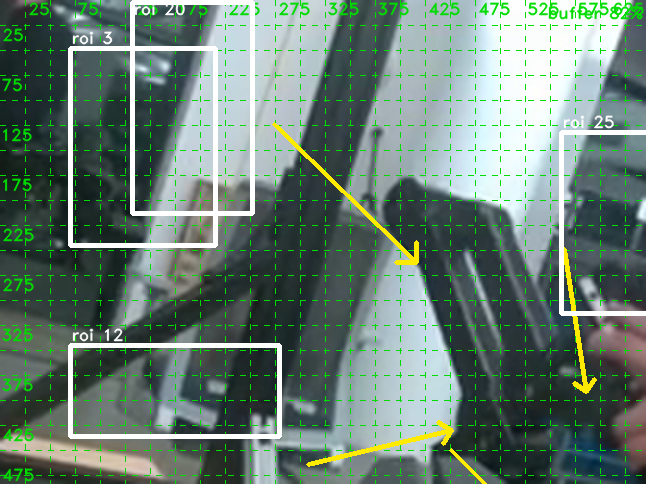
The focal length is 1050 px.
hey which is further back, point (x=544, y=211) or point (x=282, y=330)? point (x=544, y=211)
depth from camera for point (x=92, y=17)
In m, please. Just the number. 4.62
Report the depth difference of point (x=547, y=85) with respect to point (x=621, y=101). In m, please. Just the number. -0.72
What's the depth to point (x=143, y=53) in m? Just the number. 4.63
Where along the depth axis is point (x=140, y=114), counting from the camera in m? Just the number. 4.64
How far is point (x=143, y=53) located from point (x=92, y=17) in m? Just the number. 0.26
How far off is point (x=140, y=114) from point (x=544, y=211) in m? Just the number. 1.80
